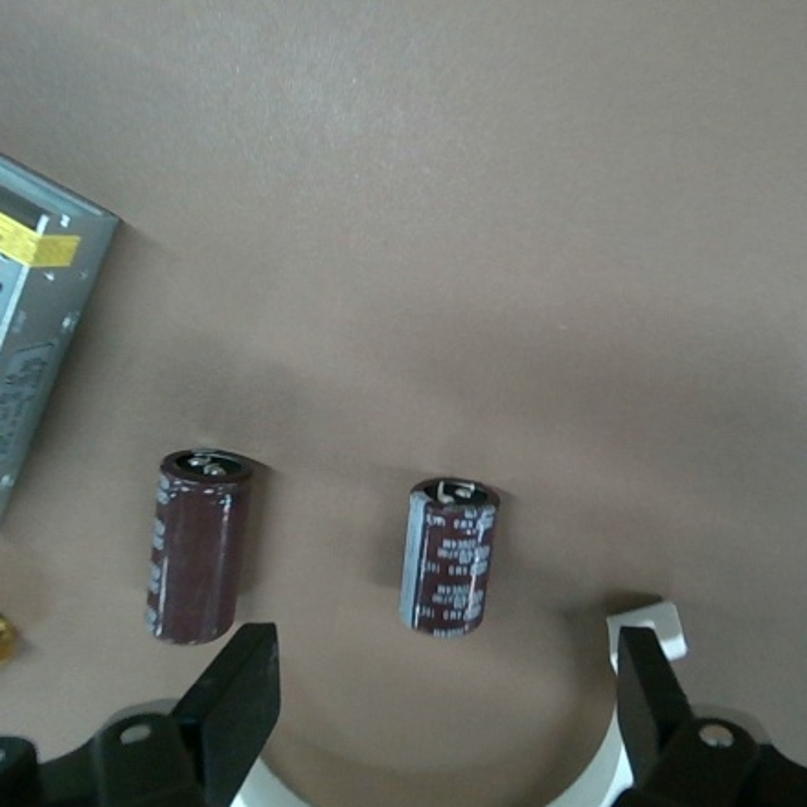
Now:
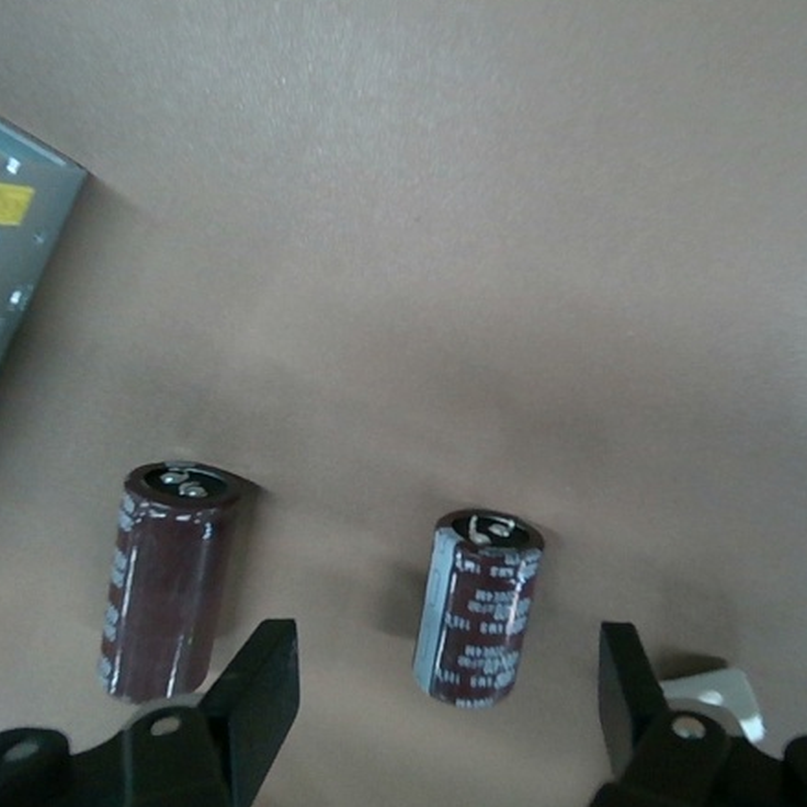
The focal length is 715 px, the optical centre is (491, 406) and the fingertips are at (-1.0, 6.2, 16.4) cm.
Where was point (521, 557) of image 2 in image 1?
[478, 512]
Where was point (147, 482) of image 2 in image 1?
[178, 465]
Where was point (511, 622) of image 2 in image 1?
[475, 565]
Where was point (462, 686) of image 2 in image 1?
[437, 619]
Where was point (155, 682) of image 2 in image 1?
[192, 626]
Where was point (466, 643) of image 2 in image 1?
[438, 583]
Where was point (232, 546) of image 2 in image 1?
[249, 513]
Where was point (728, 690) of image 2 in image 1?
[661, 619]
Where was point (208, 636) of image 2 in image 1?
[233, 588]
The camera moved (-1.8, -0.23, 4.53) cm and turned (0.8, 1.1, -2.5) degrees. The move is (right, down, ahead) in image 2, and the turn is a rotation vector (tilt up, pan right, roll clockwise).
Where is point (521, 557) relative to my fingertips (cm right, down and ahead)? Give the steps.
Match in image 1: (478, 512)
Lens distortion: small
With the camera's turn undone = (478, 512) rotated by (-0.8, -1.1, 2.5) degrees = (459, 521)
Shift in x = 459 - 521 = -62 px
Pixels from centre = 459 - 491 = -32 px
Depth = (focal length * move right - pixels from centre * move ahead) / shift = (715 * (-1.8) - (-32) * 4.53) / (-62) = (-1287 - (-144.96)) / (-62) = -1142.04 / (-62) = 18.4 cm
Right of the camera = (x - centre x) * depth / focal length = (521 - 491) * 18.4 / 715 = 0.8 cm
Down from the camera = (y - centre y) * depth / focal length = (557 - 406) * 18.4 / 715 = 3.9 cm
From the fingertips = (right, down, depth) - fingertips = (0.8, 3.9, 18.4) - (-1.0, 6.2, 16.4) = (1.8, -2.3, 2.0) cm
Between the fingers? no
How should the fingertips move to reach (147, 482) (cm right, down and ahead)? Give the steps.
Match in image 1: (178, 465)
Lens distortion: small, but the shift is too small to rely on once the turn is undone
Depth ~ 19.1 cm
Right of the camera = (x - centre x) * depth / focal length = (147 - 491) * 19.1 / 715 = -9.2 cm
Down from the camera = (y - centre y) * depth / focal length = (482 - 406) * 19.1 / 715 = 2.0 cm
From the fingertips = (right, down, depth) - fingertips = (-9.2, 2.0, 19.1) - (-1.0, 6.2, 16.4) = (-8.2, -4.2, 2.7) cm
Between the fingers? no
